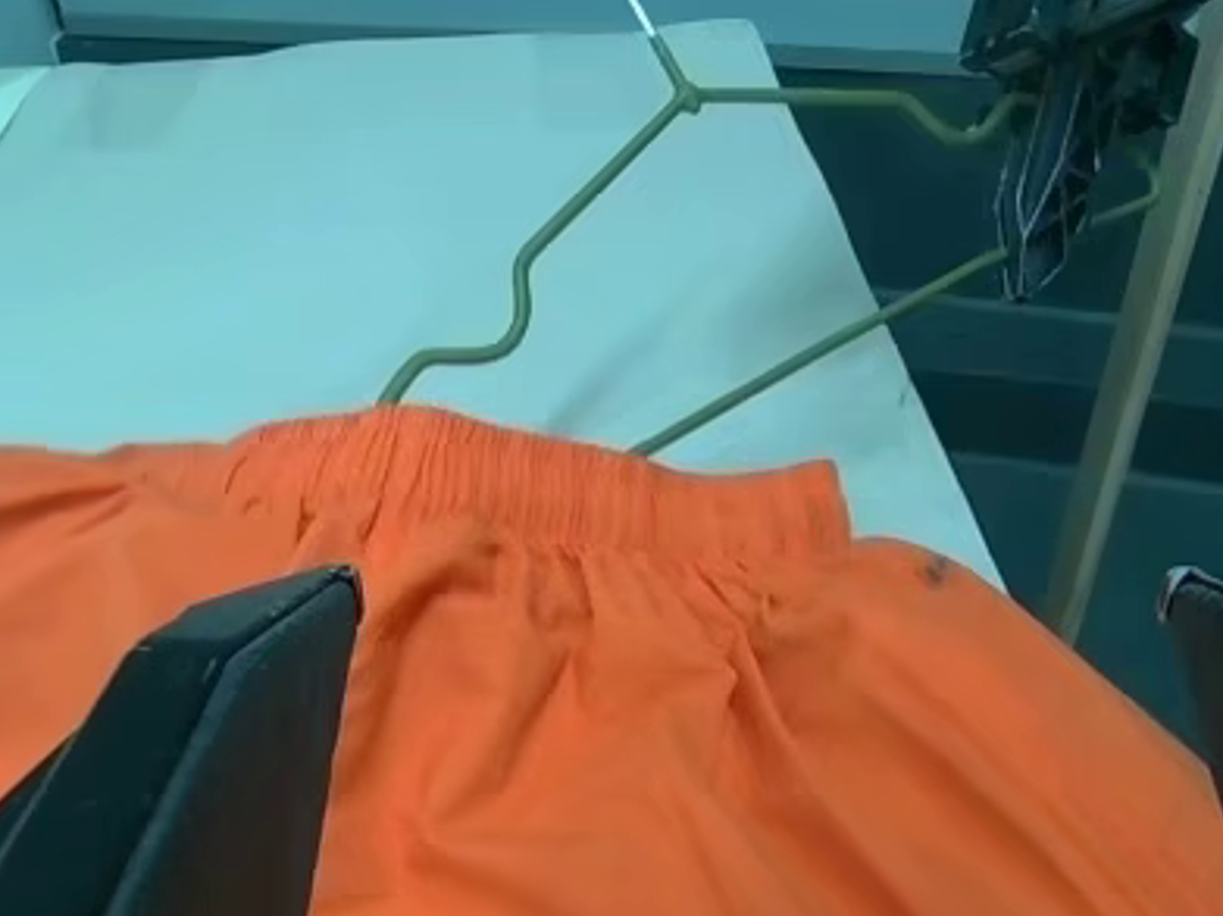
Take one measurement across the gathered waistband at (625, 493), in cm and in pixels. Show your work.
Physical size ≈ 17.7 cm
Endpoints: (228, 444), (846, 521)
Size in the image = √((846 − 228)² + (521 − 444)²) = 623 px
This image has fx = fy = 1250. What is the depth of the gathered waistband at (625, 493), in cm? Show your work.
Depth = focal length × physical size / size in the image = 1250 × 17.7 / 623 = 35.5 cm
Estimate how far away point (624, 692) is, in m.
0.293
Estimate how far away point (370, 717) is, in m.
0.290
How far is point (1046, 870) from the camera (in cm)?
24.8
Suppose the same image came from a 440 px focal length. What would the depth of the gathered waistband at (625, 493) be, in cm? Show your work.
Depth = focal length × physical size / size in the image = 440 × 17.7 / 623 = 12.5 cm
